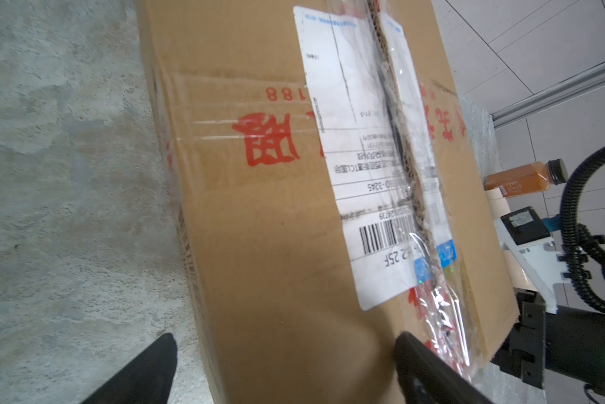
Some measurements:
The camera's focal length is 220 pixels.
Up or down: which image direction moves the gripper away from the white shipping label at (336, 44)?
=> down
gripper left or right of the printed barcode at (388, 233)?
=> left
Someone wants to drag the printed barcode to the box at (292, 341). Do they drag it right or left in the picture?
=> left
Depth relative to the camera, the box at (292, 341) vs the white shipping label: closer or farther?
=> closer
